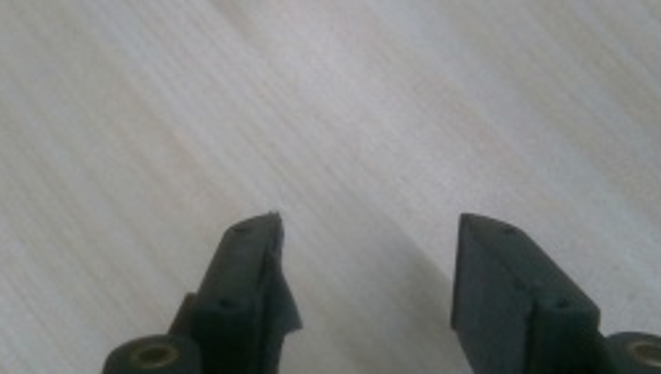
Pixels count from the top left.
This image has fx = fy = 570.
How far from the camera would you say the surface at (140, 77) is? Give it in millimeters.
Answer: 139 mm
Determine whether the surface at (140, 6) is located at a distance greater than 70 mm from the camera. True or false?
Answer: true
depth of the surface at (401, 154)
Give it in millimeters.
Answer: 134 mm
